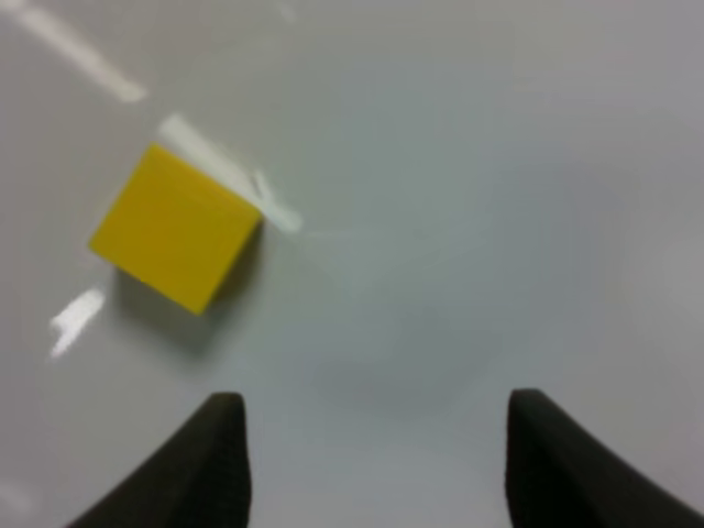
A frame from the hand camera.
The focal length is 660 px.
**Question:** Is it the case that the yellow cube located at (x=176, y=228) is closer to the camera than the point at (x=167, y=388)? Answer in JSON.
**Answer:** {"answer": true}

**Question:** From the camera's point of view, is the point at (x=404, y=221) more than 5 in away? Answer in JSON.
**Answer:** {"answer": true}

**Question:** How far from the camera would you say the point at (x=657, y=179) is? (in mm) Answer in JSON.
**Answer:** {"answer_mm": 273}

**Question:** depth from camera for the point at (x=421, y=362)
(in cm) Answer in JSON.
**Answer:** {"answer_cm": 27}

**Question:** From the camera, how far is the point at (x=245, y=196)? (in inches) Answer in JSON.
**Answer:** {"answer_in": 10}

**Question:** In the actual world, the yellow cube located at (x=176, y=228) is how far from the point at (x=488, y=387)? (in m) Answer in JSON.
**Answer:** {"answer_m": 0.14}

